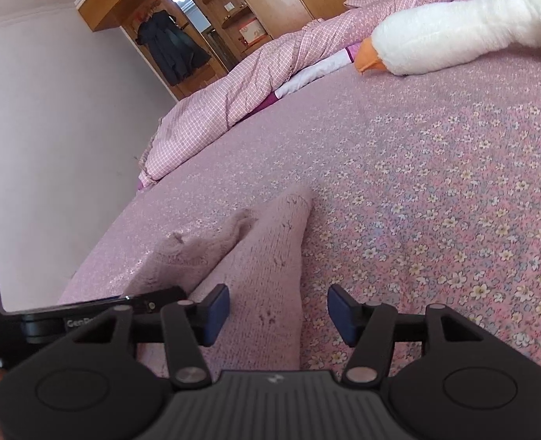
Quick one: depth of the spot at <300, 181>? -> It's roughly 36.9 centimeters from the lens.
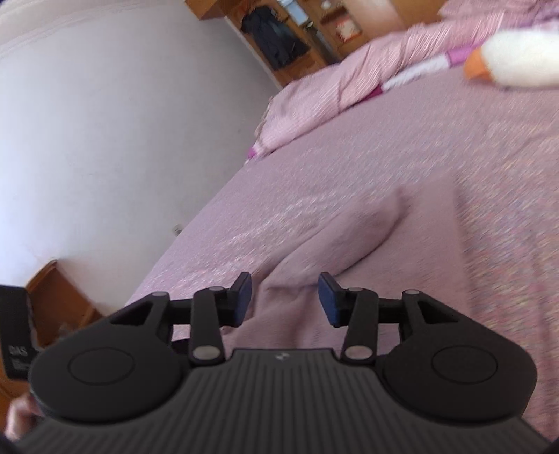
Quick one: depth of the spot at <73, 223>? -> It's roughly 126.8 centimeters from the lens.
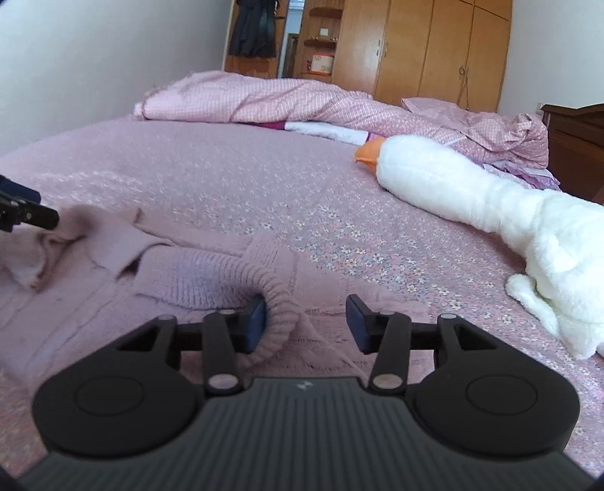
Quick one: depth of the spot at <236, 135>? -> It's roughly 75.2 centimeters from the lens.
